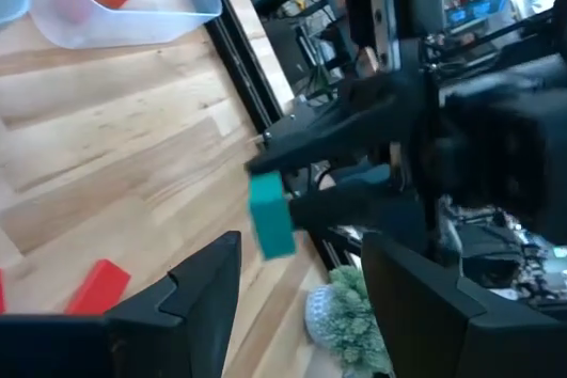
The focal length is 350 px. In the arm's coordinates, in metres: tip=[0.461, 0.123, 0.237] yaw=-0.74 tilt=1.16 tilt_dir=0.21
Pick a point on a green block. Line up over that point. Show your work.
Green block: at (269, 213)
Going straight down, the gripper lands at: (10, 318)
Gap right in the image ≈ 0.008 m
Gap up in the image ≈ 0.022 m
Image right, in the arm's axes = (cos(yaw), sin(yaw)) = (cos(-0.74), sin(-0.74)) = (0.738, -0.674)
Image up, in the arm's axes = (-sin(yaw), cos(yaw)) = (0.674, 0.738)
Move = gap right × image right + gap up × image up = 0.008 × (0.738, -0.674) + 0.022 × (0.674, 0.738) = (0.021, 0.011) m
Target = tip + move = (0.461, 0.123) + (0.021, 0.011) = (0.482, 0.134) m
Distance to move = √(0.021² + 0.011²) = 0.024 m
Lined up already (within 0.02 m)? 0.024 ≥ 0.02, so no
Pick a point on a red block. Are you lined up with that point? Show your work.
Red block: at (98, 293)
Going straight down, the gripper lands at: (10, 318)
Gap right in the image ≈ 0.051 m
Gap up in the image ≈ 0.024 m
Image right, in the arm's axes = (cos(yaw), sin(yaw)) = (cos(-0.74), sin(-0.74)) = (0.738, -0.674)
Image up, in the arm's axes = (-sin(yaw), cos(yaw)) = (0.674, 0.738)
Move = gap right × image right + gap up × image up = 0.051 × (0.738, -0.674) + 0.024 × (0.674, 0.738) = (0.054, -0.017) m
Target = tip + move = (0.461, 0.123) + (0.054, -0.017) = (0.515, 0.106) m
Distance to move = √(0.054² + (-0.017)²) = 0.057 m
Lined up (within 0.02 m)? 0.057 ≥ 0.02, so no
